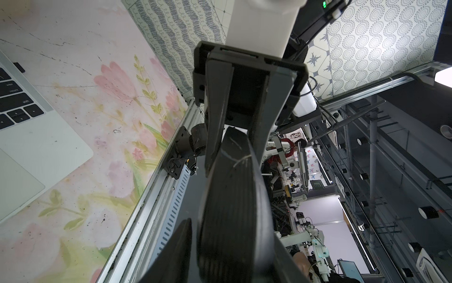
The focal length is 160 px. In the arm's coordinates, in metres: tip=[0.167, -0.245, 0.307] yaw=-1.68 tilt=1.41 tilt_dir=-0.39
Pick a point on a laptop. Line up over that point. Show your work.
Laptop: pixel (43, 148)
Spot straight below the gripper: (25, 269)
Offset right in the picture ≈ -0.074 m, ignoring height (the point only appears right of the landing spot because of the viewpoint)
Offset up in the picture ≈ 0.132 m
Picture right, in the arm's axes = (cos(yaw), sin(yaw)) = (cos(-1.68), sin(-1.68)) = (-0.109, -0.994)
Picture up, in the arm's axes = (-sin(yaw), cos(yaw)) = (0.994, -0.109)
Move = offset right · picture right + offset up · picture up = -0.074 · (-0.109, -0.994) + 0.132 · (0.994, -0.109) = (0.139, 0.059) m
New position = tip + move = (0.167, -0.245) + (0.139, 0.059) = (0.306, -0.186) m
Length of the move = √(0.139² + 0.059²) = 0.151 m
Lined up before the move (within 0.02 m)? 0.151 ≥ 0.02, so no
